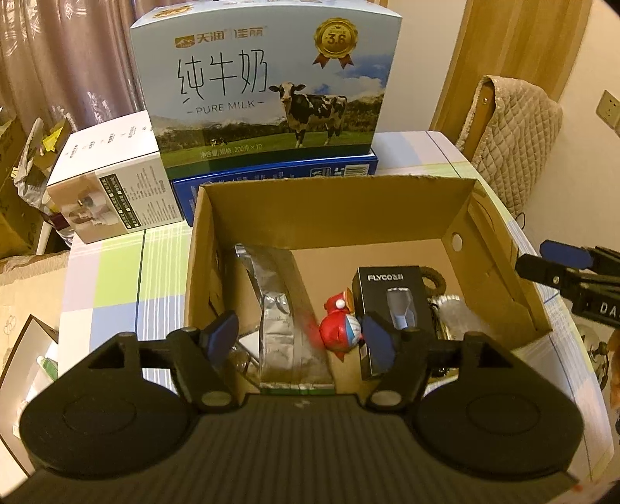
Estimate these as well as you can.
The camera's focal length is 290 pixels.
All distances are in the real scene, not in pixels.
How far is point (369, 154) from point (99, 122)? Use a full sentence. The vector from point (369, 154) to point (99, 122) has a length of 141.6 cm.
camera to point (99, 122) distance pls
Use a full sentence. Point (99, 122) sits 109.9 cm from the camera.
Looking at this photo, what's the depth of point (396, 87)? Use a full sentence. The estimated depth of point (396, 87) from the camera is 71.2 cm.
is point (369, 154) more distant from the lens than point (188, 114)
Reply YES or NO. YES.
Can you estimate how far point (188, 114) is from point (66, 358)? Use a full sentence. The distance from point (66, 358) to point (188, 114) is 35.1 cm.
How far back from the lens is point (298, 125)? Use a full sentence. The estimated depth of point (298, 125) from the camera is 31.9 cm.
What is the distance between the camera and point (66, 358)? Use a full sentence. From the viewpoint of this photo, point (66, 358) is 27.0 cm away.
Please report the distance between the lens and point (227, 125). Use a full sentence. The range from the camera to point (227, 125) is 29.5 cm.
